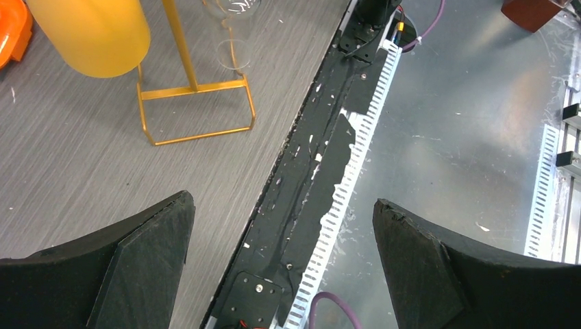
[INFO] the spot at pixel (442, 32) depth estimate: 23.7 inches.
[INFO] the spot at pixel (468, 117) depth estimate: 22.2 inches.
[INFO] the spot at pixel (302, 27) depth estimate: 21.1 inches.
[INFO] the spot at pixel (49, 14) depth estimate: 8.2 inches.
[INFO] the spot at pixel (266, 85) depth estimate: 19.5 inches.
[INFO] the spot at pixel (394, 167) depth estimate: 20.0 inches.
